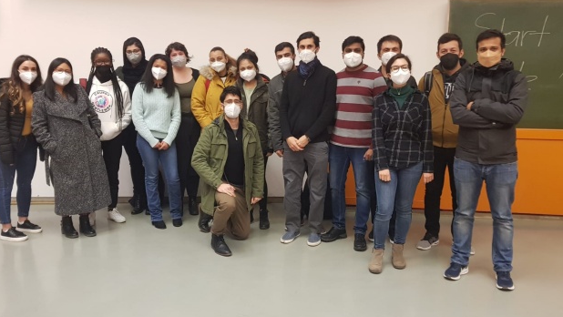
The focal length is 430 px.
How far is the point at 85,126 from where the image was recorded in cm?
338

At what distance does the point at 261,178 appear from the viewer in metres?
3.35

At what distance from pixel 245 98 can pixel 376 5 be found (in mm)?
1724

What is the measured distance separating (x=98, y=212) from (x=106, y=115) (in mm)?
1071

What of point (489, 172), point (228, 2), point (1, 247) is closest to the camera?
point (489, 172)

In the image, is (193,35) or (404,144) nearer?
(404,144)

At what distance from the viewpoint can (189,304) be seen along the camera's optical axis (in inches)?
97.0

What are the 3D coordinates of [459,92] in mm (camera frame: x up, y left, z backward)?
(412, -1105, -2698)

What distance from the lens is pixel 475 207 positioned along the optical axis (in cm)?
280

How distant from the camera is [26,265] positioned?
295 centimetres

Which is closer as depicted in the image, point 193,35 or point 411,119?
point 411,119

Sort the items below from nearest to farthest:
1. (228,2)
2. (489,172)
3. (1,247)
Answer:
1. (489,172)
2. (1,247)
3. (228,2)

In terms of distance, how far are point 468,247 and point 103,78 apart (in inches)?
122

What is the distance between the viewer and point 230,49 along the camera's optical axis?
14.3 feet

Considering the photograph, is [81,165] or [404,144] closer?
[404,144]

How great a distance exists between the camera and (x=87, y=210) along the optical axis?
11.2ft

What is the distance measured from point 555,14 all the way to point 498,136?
2.10 meters

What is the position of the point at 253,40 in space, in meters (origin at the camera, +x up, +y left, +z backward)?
(1.20, 0.28, -4.33)

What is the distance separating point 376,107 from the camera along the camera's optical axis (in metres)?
2.89

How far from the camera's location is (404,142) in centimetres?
280

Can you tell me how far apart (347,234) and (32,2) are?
3795mm

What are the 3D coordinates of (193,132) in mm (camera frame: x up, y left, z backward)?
(235, 797, -3841)

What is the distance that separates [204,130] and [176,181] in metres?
0.74
